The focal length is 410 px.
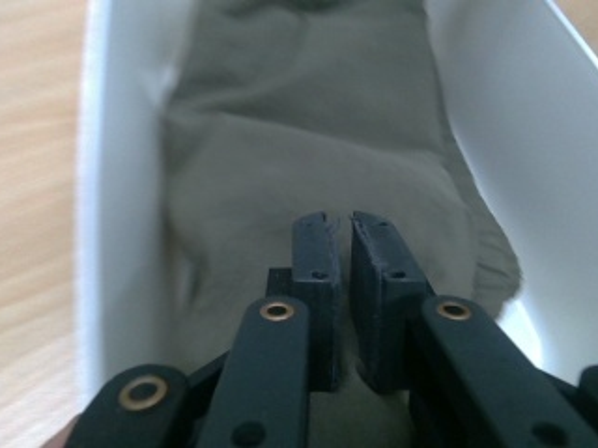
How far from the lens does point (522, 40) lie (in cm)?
21.1

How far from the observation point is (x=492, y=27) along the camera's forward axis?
228mm

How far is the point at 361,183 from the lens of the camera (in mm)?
173

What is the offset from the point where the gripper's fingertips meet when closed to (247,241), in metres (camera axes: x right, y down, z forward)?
(-0.029, 0.000, 0.045)

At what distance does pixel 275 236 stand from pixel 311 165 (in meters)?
0.04

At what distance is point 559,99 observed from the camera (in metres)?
0.20

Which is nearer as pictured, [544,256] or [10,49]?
[544,256]

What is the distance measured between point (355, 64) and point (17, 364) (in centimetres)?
21.5

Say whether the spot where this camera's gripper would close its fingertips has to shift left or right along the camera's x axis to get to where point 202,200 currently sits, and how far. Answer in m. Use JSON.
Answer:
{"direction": "left", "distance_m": 0.050}

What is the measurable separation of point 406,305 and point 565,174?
167 mm

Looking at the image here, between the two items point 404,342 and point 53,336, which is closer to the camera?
point 404,342

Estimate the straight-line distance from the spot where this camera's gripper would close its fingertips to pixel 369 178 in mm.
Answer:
70

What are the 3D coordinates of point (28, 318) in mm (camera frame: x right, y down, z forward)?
(-128, 45, 190)

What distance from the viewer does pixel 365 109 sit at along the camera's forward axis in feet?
0.65

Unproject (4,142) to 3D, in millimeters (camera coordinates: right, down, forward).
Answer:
(-172, -47, 234)

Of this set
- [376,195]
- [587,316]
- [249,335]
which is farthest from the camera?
[587,316]

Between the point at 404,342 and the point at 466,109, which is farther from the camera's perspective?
the point at 466,109

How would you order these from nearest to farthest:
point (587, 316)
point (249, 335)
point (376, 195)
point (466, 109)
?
point (249, 335) → point (376, 195) → point (587, 316) → point (466, 109)

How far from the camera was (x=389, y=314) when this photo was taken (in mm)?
81

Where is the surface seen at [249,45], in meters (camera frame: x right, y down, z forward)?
(-0.026, -0.094, 0.212)

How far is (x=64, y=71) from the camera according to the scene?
0.27 m

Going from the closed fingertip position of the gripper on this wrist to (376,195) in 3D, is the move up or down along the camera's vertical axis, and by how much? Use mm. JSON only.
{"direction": "up", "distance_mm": 20}

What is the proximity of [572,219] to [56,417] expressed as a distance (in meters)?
0.26

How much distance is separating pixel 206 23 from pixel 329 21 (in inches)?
2.63

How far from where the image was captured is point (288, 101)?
197mm

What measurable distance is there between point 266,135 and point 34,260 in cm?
13.4

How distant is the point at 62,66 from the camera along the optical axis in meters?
0.27
